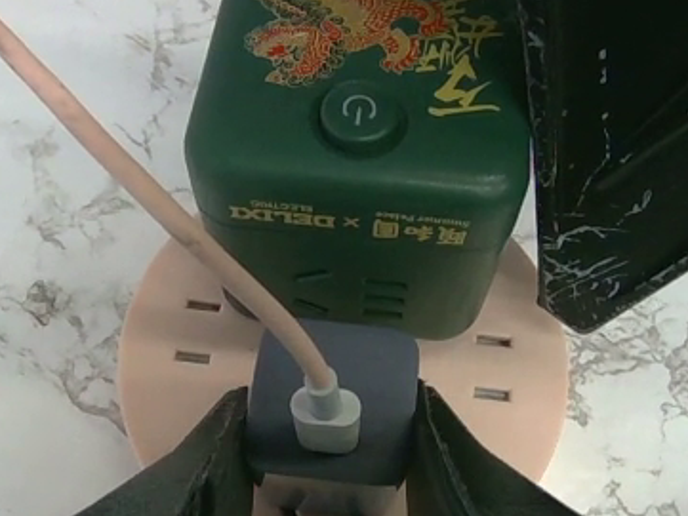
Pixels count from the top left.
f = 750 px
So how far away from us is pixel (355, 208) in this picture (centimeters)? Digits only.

12.0

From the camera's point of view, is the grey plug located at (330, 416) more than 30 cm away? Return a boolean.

False

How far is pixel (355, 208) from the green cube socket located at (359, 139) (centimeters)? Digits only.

1.1

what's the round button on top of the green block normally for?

It's normally pressed to switch the power on or off.

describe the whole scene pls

A green power block with gold lettering and a red and gold dragon design sits against a round, pale pink base with slots in it. In front of it, a black gripper holds a dark charger with a pale cable plugged into it. The surface underneath is white with grey marble-like veins, and a scuffed black part comes in from the upper right.

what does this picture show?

A black gripper holding a dark charger with a cable attached, right next to a decorated green power block on a marble-patterned surface.

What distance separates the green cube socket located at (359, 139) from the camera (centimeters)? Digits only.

11.7

